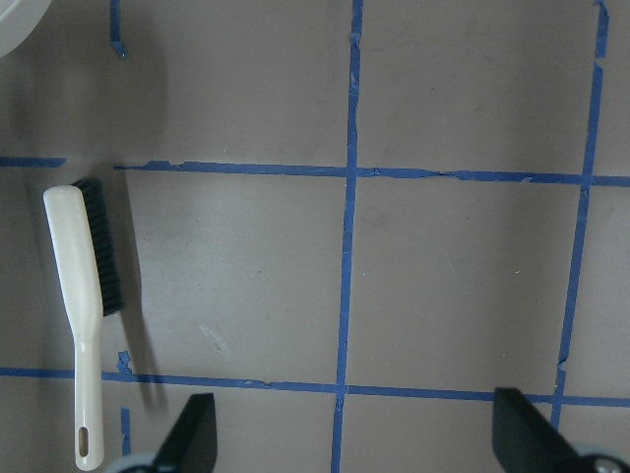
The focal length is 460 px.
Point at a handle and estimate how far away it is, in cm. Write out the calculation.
Location: (89, 398)
Opposite edges: (75, 404), (101, 404)
Size in pixels = 101 - 75 = 26 px
Actual size ≈ 2.4 cm
Depth = focal length * actual size / size in pixels = 460 * 2.4 / 26 = 42.5 cm
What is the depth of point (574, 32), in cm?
43.8
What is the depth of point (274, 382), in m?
0.511
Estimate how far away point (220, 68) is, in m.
0.459
